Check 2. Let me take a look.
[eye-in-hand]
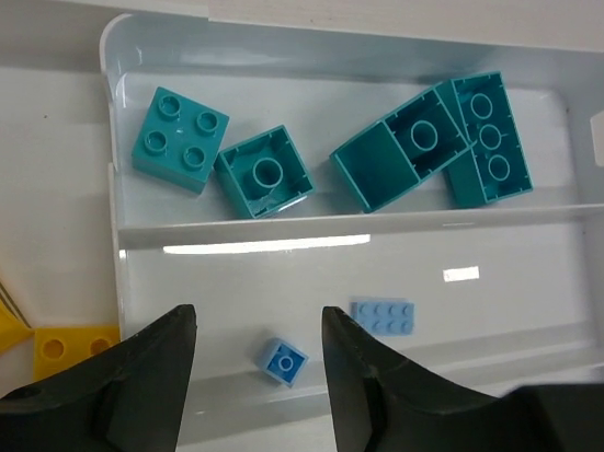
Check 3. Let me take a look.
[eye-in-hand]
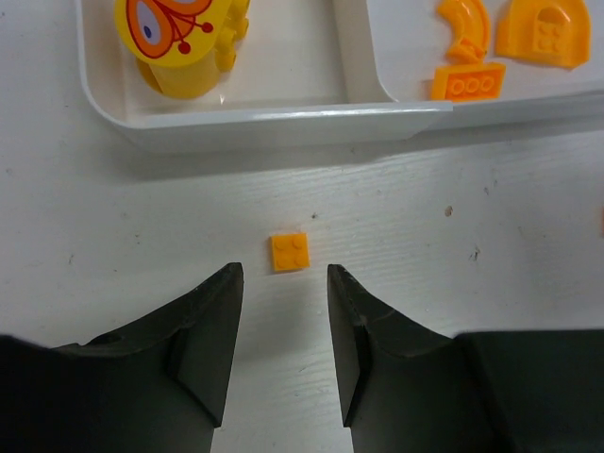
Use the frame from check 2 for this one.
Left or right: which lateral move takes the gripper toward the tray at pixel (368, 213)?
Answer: right
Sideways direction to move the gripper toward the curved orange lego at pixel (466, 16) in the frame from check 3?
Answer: right
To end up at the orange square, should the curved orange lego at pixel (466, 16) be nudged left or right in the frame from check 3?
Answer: left
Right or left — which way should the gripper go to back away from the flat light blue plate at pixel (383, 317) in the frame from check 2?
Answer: left
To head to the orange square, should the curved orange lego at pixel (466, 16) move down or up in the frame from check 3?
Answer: down
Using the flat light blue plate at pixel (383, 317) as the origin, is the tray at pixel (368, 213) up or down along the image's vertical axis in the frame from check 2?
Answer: up
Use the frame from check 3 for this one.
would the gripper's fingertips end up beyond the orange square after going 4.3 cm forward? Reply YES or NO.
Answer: YES
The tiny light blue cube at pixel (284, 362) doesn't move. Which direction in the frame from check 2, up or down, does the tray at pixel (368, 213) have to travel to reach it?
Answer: down
